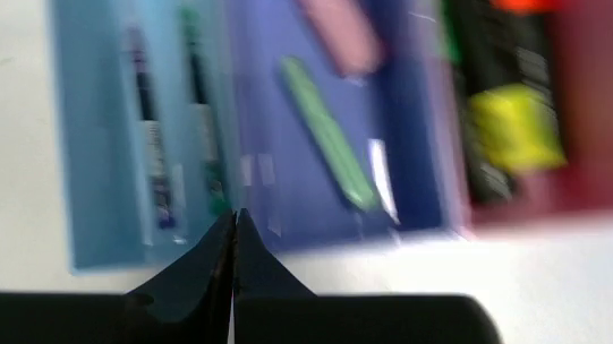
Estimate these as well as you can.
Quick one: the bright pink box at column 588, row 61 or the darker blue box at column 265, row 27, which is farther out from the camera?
darker blue box

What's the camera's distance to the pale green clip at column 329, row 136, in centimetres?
20.9

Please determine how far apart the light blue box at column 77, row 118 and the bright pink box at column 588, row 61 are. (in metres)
0.215

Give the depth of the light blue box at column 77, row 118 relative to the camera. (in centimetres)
19.2

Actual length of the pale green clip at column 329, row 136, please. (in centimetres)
8.6

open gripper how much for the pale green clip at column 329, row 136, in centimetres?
1.4

